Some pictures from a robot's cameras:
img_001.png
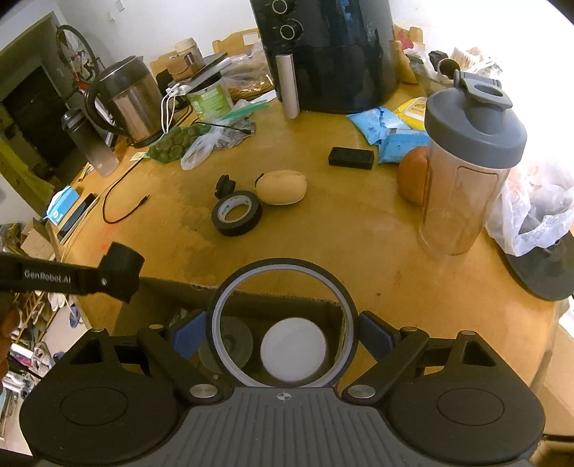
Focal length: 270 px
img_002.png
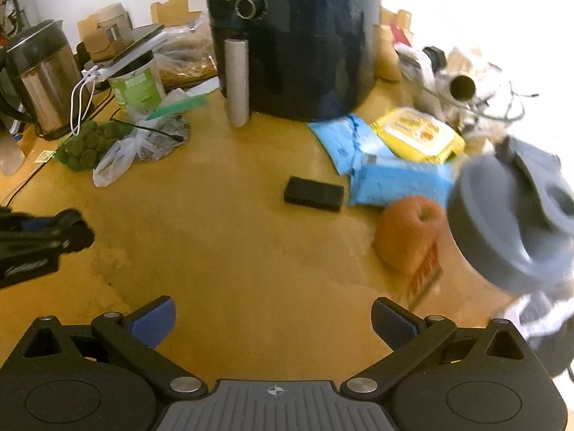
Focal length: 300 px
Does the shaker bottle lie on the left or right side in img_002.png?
Right
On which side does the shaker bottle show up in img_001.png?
Left
